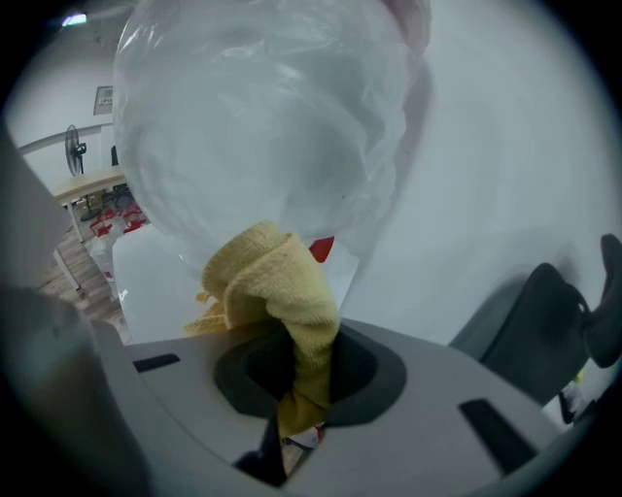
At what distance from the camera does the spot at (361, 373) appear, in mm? The camera is 60 mm from the spot at (361, 373).
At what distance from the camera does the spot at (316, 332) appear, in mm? The camera is 77 mm from the spot at (316, 332).
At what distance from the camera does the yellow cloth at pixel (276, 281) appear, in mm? The camera is 74 mm from the yellow cloth at pixel (276, 281).
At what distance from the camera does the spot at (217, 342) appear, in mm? The camera is 60 mm from the spot at (217, 342).
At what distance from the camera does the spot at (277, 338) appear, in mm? The camera is 72 mm from the spot at (277, 338).
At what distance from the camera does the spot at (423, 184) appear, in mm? The camera is 180 mm from the spot at (423, 184).
